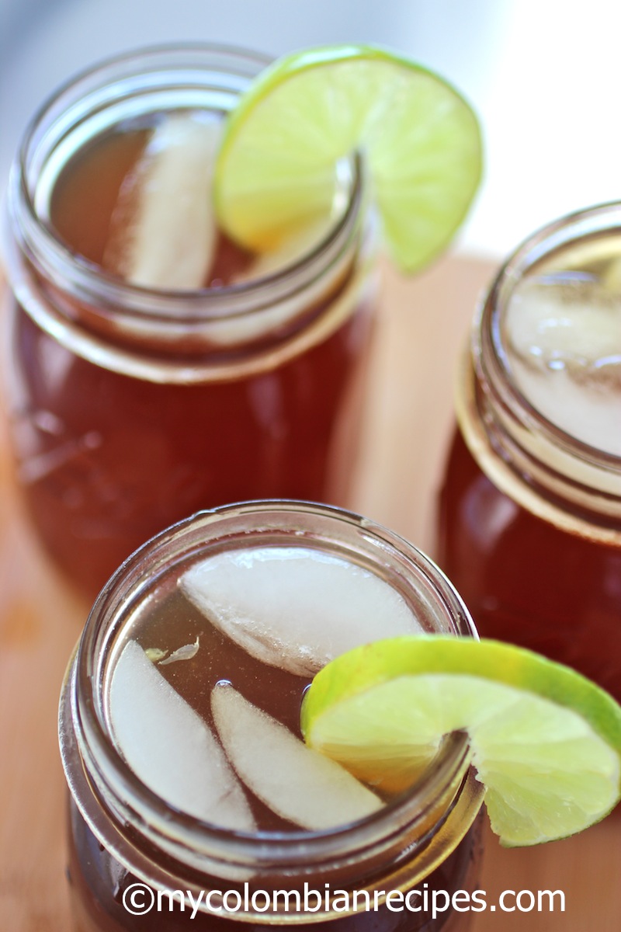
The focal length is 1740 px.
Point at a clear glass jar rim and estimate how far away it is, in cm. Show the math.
Position in the image: (211, 832)
Endpoints: (85, 628), (438, 791)
Size in pixels = √((438 - 85)² + (791 - 628)²) = 389 px
True size ≈ 6.1 cm
Distance = focal length × true size / size in pixels = 1740 × 6.1 / 389 = 27.3 cm
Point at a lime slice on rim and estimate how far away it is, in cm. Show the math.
Position in the image: (335, 127)
Endpoints: (220, 150), (480, 148)
Size in pixels = √((480 - 220)² + (150 - 148)²) = 260 px
True size ≈ 5.5 cm
Distance = focal length × true size / size in pixels = 1740 × 5.5 / 260 = 36.8 cm
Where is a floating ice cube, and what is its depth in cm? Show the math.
Position in the image: (296, 604)
Endpoints: (181, 585), (419, 624)
Size in pixels = √((419 - 181)² + (624 - 585)²) = 241 px
True size ≈ 4.2 cm
Distance = focal length × true size / size in pixels = 1740 × 4.2 / 241 = 30.3 cm
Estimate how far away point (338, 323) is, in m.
0.374
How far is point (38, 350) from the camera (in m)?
0.377
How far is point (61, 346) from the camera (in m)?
0.370
